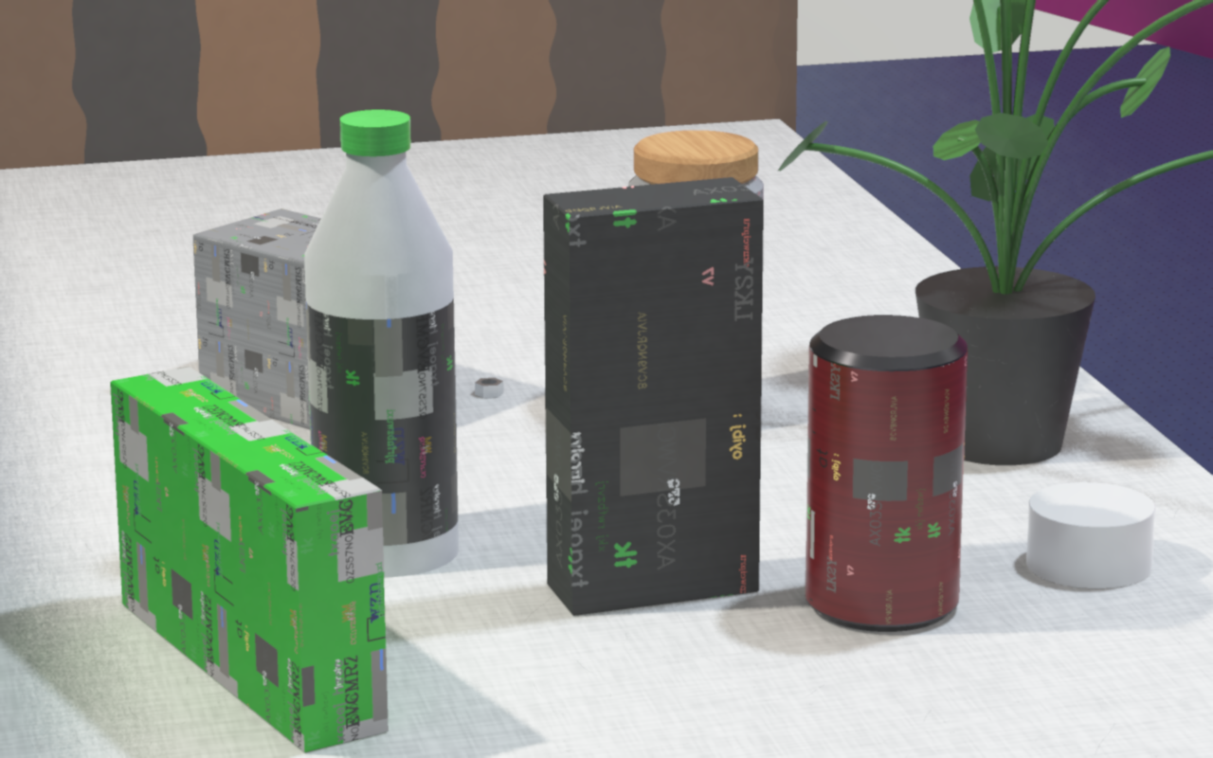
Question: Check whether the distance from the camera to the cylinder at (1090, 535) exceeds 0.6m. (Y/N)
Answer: Y

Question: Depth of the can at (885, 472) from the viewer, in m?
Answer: 1.37m

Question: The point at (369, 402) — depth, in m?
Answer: 1.43m

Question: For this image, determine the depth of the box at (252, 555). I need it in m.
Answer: 1.29m

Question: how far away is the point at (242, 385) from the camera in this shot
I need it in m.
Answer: 1.66m

